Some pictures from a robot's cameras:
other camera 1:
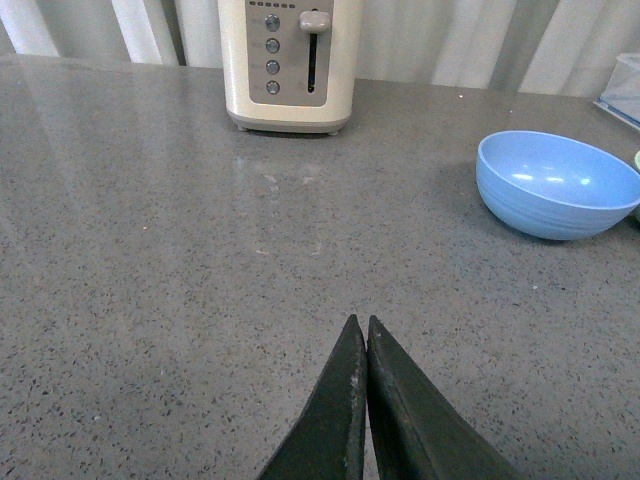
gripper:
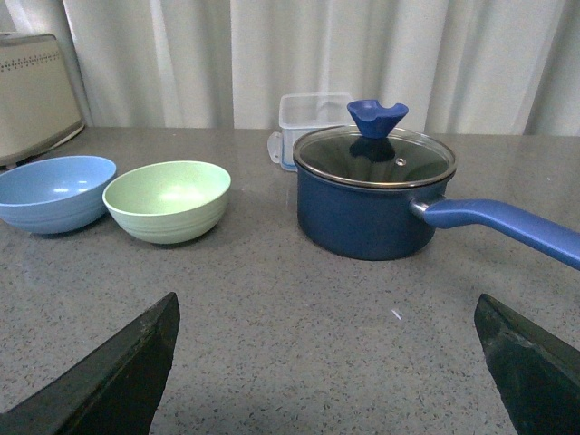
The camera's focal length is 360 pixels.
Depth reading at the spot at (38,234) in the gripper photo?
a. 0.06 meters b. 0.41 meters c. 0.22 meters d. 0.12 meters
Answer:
b
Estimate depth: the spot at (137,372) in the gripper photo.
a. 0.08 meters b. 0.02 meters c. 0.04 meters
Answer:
a
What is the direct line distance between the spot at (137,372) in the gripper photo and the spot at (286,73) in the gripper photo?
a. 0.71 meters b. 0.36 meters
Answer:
a
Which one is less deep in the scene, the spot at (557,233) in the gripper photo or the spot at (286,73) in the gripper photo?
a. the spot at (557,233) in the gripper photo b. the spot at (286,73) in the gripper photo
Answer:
a
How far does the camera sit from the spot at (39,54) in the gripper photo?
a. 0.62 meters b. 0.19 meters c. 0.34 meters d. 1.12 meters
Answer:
a
